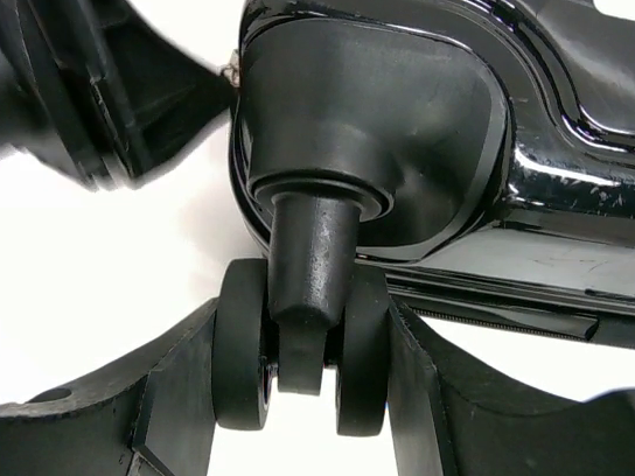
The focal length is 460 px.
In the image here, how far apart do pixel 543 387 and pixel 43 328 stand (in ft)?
1.19

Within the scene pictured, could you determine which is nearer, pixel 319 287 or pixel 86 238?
pixel 319 287

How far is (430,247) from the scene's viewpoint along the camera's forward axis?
0.535 ft

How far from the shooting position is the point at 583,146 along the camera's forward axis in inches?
5.75

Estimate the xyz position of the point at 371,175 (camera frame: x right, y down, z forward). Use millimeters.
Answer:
(15, -17, 127)

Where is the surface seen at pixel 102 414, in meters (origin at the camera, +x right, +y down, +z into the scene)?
(-0.031, 0.025, 0.065)

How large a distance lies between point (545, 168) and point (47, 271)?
0.33 meters

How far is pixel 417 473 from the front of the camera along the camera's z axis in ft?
0.32

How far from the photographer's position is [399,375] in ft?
0.38

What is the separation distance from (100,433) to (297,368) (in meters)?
0.07

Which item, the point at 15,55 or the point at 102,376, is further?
the point at 15,55

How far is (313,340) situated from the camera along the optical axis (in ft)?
0.41

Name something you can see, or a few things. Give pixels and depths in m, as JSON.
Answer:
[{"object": "black corner housing", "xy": [365, 117], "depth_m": 0.129}]

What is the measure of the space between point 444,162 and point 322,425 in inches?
9.40

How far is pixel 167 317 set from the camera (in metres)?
0.33

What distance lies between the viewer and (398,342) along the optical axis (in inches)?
4.52

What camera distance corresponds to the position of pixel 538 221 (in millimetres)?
148

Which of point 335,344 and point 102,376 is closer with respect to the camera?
point 102,376
